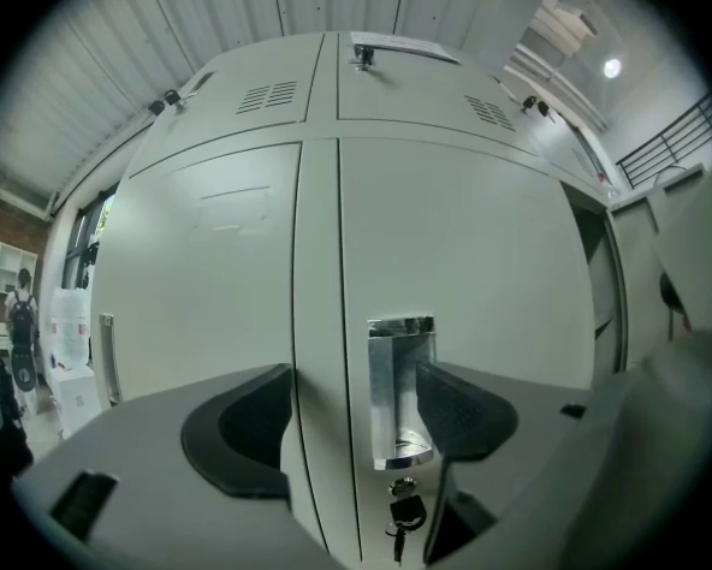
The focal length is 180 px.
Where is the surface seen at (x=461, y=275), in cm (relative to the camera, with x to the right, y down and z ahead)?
(7.3, -0.6, 11.6)

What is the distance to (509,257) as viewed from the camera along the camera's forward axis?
0.120 meters

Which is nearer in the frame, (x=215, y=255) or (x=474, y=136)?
(x=215, y=255)

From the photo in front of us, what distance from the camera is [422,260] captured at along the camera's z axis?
0.381ft

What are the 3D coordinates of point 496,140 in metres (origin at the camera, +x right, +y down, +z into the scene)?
(0.162, -0.167, 0.144)

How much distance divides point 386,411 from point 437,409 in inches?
1.67

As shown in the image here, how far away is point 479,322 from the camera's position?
0.111 m

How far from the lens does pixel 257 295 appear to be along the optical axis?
108mm

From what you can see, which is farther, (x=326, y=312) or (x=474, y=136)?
(x=474, y=136)

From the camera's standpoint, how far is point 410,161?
12.9 cm

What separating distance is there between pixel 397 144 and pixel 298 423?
8.83 inches

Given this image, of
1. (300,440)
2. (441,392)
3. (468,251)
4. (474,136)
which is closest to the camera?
(441,392)

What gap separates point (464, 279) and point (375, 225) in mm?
72

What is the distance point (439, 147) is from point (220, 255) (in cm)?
20.4

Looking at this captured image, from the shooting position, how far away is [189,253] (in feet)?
0.361

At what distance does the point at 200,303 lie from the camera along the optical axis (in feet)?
0.345

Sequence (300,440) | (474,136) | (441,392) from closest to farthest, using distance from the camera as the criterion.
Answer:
(441,392) < (300,440) < (474,136)

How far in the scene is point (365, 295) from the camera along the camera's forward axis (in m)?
0.111

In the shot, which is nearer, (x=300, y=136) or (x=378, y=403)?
(x=378, y=403)

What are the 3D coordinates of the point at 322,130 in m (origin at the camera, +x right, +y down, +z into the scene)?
(-0.030, -0.138, 0.131)

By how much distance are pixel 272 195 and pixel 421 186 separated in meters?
0.113

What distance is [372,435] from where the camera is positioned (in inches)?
3.83
